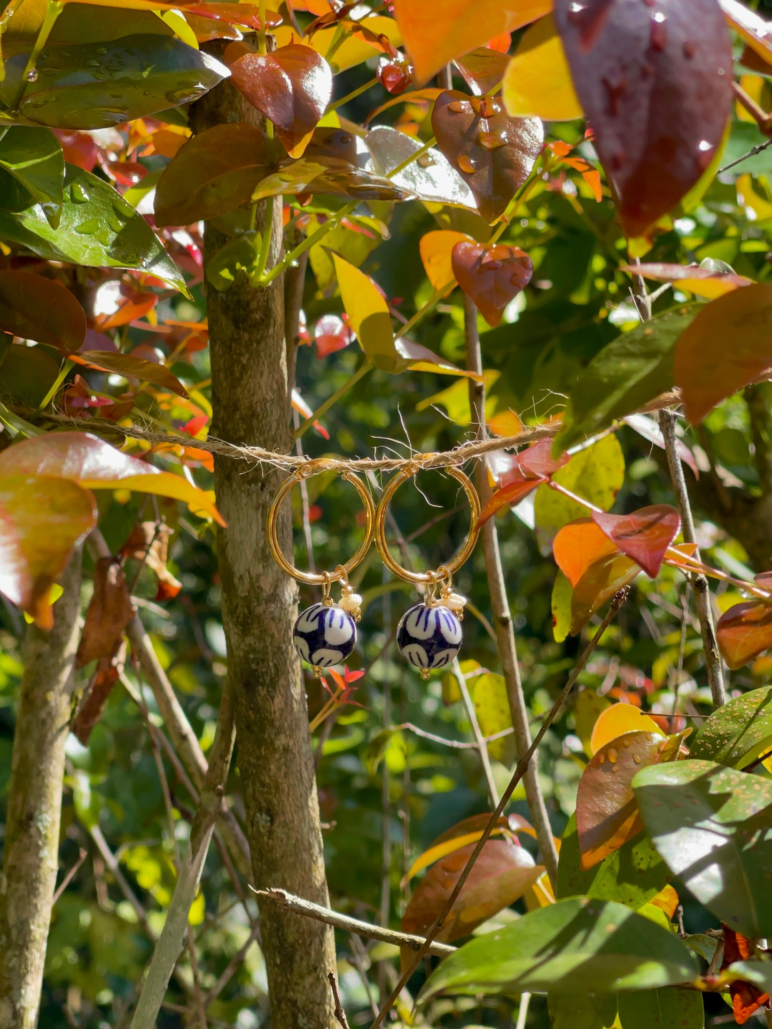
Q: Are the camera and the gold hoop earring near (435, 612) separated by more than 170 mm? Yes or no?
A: yes
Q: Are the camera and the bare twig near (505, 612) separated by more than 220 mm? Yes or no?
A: yes
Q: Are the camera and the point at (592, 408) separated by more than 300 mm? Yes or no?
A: no
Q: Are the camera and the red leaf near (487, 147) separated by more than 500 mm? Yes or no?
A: no
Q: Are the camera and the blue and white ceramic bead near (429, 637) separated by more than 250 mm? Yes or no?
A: yes
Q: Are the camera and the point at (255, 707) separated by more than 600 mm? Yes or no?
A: no
